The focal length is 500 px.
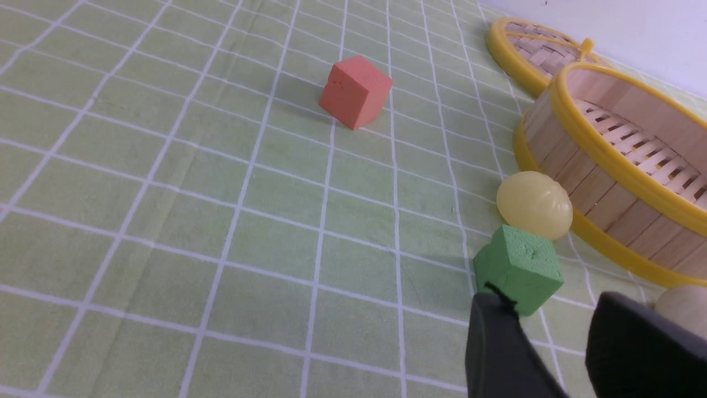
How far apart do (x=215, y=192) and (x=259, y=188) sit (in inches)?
1.04

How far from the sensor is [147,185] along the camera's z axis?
259mm

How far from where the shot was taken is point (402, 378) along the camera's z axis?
9.30 inches

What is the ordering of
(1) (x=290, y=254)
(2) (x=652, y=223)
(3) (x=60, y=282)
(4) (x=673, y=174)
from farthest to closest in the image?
(4) (x=673, y=174), (2) (x=652, y=223), (1) (x=290, y=254), (3) (x=60, y=282)

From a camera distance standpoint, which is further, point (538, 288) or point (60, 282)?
point (538, 288)

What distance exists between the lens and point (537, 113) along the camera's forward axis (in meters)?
0.430

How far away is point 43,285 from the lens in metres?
0.203

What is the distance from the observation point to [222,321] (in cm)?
22.2

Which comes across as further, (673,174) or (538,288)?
(673,174)

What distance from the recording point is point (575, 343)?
0.980ft

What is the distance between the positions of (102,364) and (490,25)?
2.054ft

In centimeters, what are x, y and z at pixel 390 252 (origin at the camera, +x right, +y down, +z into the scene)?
(2.0, 2.8, 29.3)

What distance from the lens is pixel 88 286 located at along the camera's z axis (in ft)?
0.689

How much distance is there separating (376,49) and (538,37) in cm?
23.7

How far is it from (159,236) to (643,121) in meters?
0.490

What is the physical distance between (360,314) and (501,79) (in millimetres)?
384

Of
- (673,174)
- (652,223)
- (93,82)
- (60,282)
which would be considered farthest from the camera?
(673,174)

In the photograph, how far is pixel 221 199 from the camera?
27.2cm

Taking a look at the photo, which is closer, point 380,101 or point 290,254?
point 290,254

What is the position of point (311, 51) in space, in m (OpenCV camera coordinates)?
(-0.039, -0.132, 0.429)

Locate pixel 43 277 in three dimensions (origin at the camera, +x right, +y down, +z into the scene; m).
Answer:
(-0.129, 0.029, 0.206)

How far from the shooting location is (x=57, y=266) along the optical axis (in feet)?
0.693

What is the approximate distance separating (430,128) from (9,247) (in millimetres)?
302
